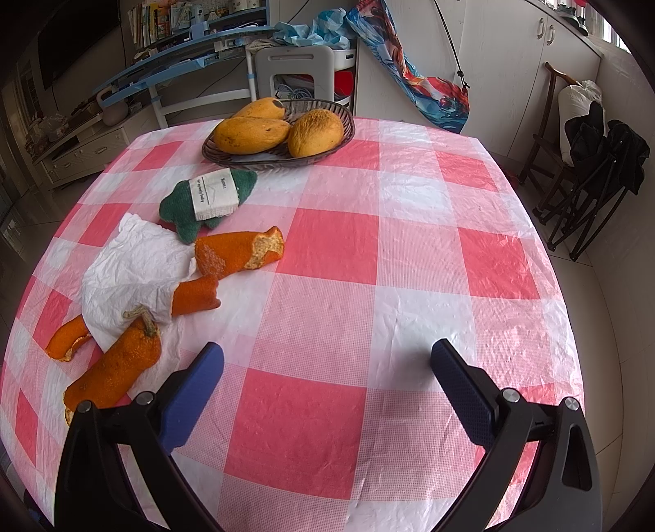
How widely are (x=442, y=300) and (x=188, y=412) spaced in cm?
12.9

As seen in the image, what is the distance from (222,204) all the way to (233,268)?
0.047 m

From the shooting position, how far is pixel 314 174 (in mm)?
187

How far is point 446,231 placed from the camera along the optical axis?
15.3cm

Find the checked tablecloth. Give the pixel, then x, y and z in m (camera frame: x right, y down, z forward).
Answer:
(368, 253), at (0.024, -0.012, 0.143)

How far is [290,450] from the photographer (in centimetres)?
8.7

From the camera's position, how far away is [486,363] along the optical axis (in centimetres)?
10.3

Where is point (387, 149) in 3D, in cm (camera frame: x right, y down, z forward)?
(5.6, -11.7, 21.0)

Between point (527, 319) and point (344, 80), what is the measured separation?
40.58 inches

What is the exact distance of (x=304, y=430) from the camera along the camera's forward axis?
3.62 inches

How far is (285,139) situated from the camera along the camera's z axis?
0.197m

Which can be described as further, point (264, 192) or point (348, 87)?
point (348, 87)

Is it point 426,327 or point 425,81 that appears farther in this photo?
point 425,81

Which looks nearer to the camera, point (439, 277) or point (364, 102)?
point (439, 277)

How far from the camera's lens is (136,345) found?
9.5 centimetres

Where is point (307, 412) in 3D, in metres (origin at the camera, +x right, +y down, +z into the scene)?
(-0.008, 0.059, 0.096)

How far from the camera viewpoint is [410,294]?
0.127 metres

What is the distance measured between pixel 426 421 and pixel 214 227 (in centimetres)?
16.3
